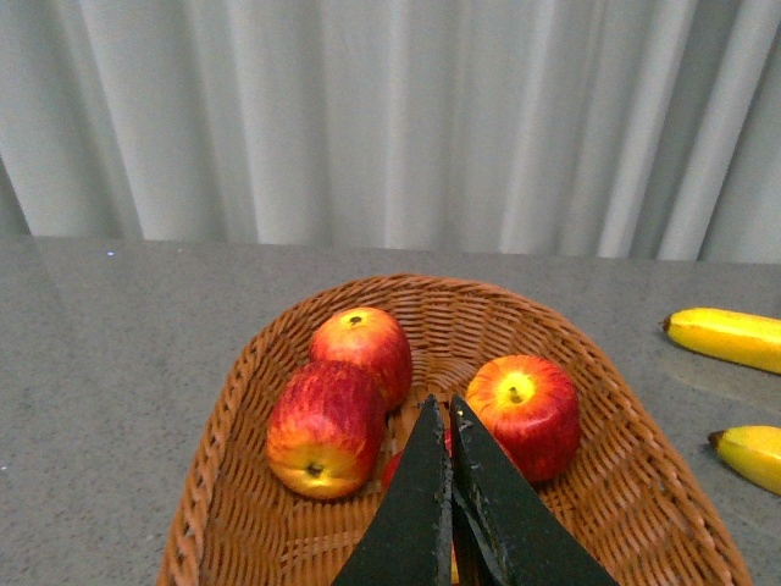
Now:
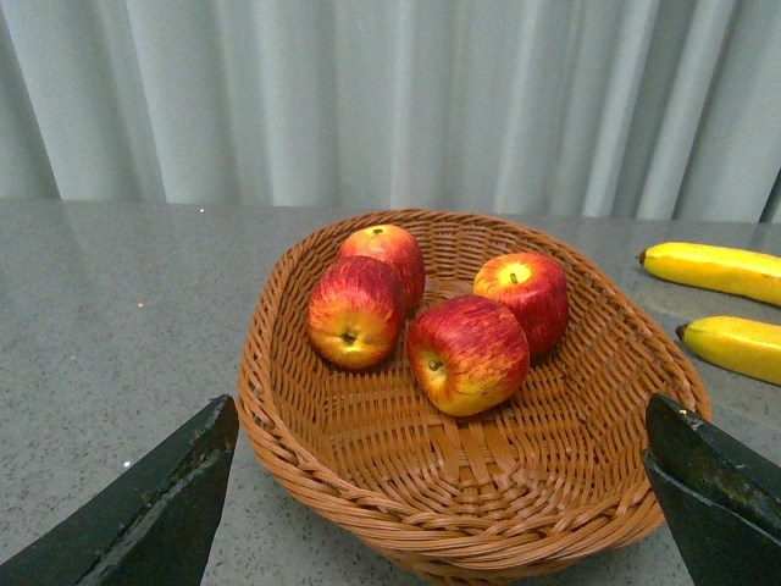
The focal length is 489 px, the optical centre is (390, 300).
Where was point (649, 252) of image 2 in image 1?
[675, 318]
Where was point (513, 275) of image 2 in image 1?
[513, 389]
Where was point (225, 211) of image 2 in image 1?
[205, 250]
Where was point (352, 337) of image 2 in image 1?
[317, 470]
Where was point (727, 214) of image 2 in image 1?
[762, 253]
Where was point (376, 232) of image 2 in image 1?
[353, 321]
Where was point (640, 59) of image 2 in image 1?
[667, 85]
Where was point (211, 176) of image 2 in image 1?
[191, 209]
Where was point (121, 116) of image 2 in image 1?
[93, 145]
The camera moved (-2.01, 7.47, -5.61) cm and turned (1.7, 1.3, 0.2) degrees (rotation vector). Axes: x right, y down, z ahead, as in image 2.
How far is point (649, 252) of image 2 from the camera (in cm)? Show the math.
In image 1: (675, 318)
Lens distortion: small
Corrected for the turn = (675, 318) rotated by (-1.7, -1.3, -0.2) degrees = (661, 331)
Disparity in y = 331 - 252 = 79 px
Pixels from centre = 331 - 300 = 31 px
Depth = (focal length * move down - pixels from centre * move ahead) / disparity = (489 * 7.47 - 31 * (-5.61)) / 79 = (3652.83 - (-173.91)) / 79 = 3826.74 / 79 = 48.4 cm
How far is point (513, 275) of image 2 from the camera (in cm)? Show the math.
In image 1: (513, 389)
Lens distortion: small
Corrected for the turn = (513, 389) rotated by (-1.7, -1.3, -0.2) degrees = (502, 403)
Disparity in y = 403 - 275 = 128 px
Pixels from centre = 403 - 300 = 103 px
Depth = (focal length * move down - pixels from centre * move ahead) / disparity = (489 * 7.47 - 103 * (-5.61)) / 128 = (3652.83 - (-577.83)) / 128 = 4230.66 / 128 = 33.1 cm
